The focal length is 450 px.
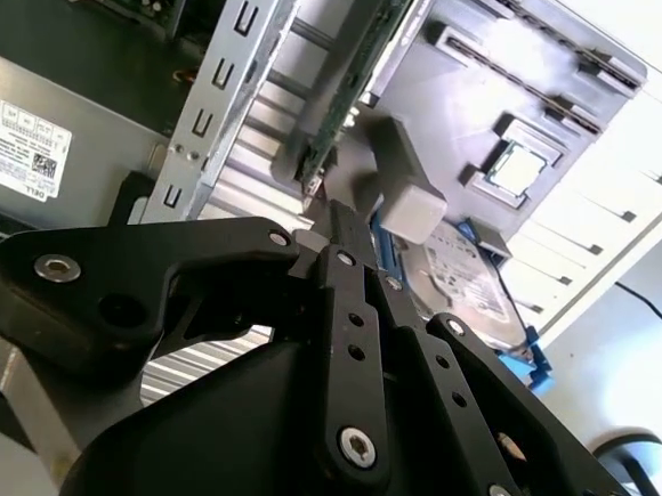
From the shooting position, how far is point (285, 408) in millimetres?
73

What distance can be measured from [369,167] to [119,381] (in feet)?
1.04

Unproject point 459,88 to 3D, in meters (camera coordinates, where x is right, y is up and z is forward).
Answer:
(0.095, 0.118, 0.333)

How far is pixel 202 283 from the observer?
9.3 cm

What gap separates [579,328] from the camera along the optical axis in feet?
5.06

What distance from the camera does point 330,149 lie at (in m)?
0.28

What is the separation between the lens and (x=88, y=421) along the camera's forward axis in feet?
0.20

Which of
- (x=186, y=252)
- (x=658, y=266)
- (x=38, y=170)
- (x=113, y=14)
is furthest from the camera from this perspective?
(x=658, y=266)

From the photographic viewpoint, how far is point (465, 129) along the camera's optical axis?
0.35m

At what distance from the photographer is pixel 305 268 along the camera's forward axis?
0.12 metres

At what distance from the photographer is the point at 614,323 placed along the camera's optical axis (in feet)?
5.04

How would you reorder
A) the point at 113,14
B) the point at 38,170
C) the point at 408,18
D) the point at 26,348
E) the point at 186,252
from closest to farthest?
1. the point at 26,348
2. the point at 186,252
3. the point at 38,170
4. the point at 408,18
5. the point at 113,14

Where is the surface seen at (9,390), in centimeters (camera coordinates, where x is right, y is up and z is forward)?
(-5.0, -2.2, 6.9)

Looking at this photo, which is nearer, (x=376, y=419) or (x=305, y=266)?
(x=376, y=419)

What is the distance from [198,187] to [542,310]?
0.39 meters

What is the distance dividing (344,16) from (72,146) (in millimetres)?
206

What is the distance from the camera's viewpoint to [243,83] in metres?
0.18

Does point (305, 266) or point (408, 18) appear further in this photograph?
point (408, 18)

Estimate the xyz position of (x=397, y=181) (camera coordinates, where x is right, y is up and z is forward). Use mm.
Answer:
(35, 35, 238)

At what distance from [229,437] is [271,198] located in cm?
33.6

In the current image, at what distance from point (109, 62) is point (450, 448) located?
9.74 inches

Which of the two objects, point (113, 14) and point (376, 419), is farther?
point (113, 14)

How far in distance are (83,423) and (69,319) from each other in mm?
14
